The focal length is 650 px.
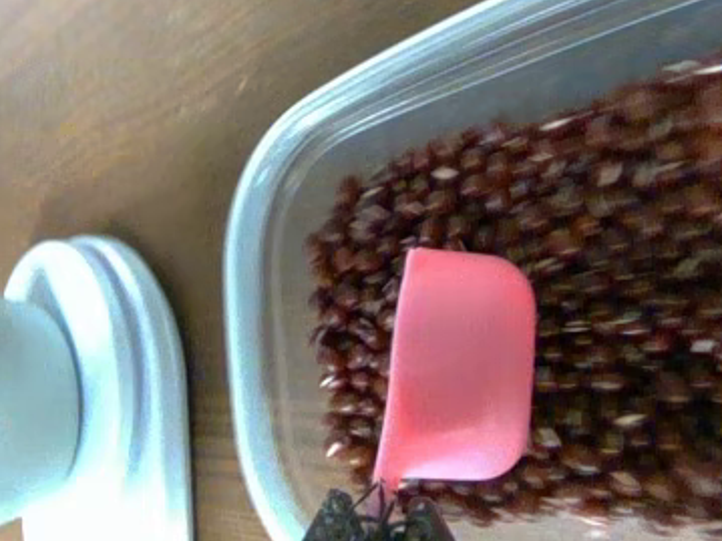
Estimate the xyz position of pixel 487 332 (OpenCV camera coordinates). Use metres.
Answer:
(0.022, 0.011, 0.112)

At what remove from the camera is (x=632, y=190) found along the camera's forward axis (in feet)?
0.43

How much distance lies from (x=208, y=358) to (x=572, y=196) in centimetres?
20.8

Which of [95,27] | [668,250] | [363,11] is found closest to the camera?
[668,250]

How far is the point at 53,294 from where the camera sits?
0.32 meters

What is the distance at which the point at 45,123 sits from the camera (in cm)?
43.5

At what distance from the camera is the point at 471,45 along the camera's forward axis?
127 millimetres

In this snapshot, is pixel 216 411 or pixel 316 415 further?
pixel 216 411

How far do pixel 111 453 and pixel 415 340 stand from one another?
222mm

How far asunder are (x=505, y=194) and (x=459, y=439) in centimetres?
6.4

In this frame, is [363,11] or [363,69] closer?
[363,69]

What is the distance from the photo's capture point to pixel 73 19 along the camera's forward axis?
0.41 m

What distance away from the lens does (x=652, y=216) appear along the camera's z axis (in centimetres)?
12.9

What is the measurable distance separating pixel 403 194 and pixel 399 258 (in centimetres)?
1.6

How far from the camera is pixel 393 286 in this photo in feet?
0.55

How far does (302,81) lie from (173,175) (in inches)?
3.79

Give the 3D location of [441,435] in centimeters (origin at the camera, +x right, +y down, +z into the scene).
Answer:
(1.3, 2.7, 10.7)

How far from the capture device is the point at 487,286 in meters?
0.12

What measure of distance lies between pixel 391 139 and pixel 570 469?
0.09 meters

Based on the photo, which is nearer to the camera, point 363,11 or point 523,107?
point 523,107

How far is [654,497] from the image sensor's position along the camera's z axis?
129 mm

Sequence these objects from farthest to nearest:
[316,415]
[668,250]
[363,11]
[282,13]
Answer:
[282,13]
[363,11]
[316,415]
[668,250]

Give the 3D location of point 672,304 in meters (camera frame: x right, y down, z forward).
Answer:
(0.063, 0.007, 0.128)
